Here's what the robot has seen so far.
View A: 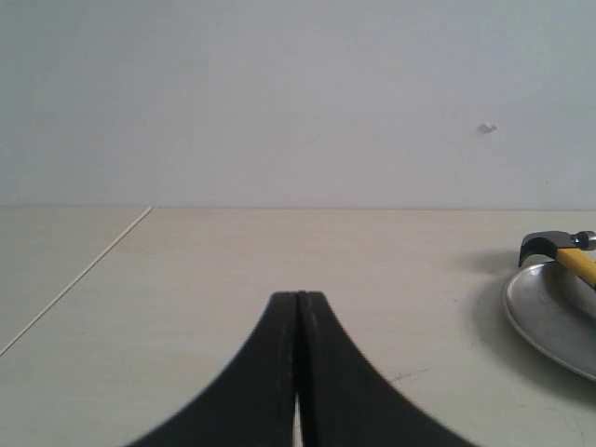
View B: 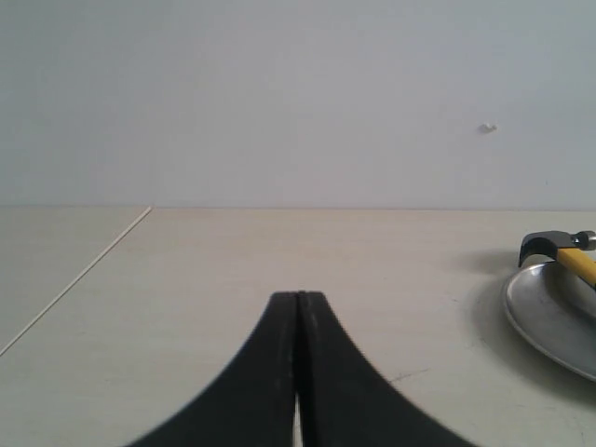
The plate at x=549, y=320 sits 43.7 cm from the camera.
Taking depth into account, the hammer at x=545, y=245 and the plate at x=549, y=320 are 9.2 cm apart.
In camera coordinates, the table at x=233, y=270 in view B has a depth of 56.4 cm.
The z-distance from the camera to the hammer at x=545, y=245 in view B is 49.5 cm.
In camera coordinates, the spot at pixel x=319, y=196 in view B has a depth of 70.8 cm.
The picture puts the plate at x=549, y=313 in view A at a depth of 44.7 cm.
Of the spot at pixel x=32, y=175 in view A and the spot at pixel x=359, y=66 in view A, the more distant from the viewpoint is the spot at pixel x=32, y=175 in view A.
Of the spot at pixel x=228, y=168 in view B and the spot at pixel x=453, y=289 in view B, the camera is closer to the spot at pixel x=453, y=289 in view B.
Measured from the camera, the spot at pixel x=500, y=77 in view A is 59.4 cm away.
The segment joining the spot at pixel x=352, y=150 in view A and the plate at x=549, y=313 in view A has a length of 32.9 cm.
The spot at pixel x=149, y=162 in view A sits 71.8 cm from the camera.
